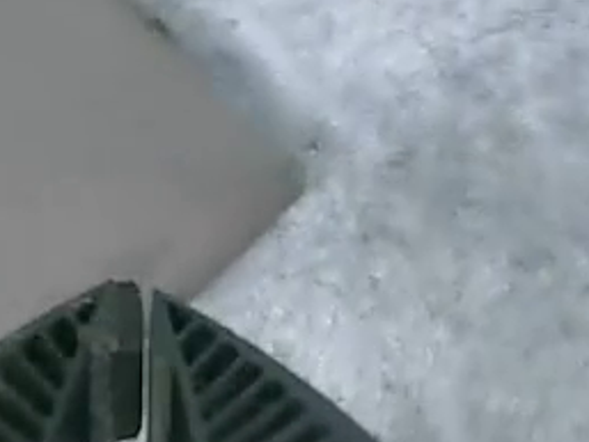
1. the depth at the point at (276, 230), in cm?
20.5cm
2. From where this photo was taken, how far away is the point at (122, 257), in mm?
200mm
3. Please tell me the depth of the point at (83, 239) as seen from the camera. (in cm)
19.8cm
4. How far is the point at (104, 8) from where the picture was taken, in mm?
188mm
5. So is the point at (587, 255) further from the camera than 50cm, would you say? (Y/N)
N
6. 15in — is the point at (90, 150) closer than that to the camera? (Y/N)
Y
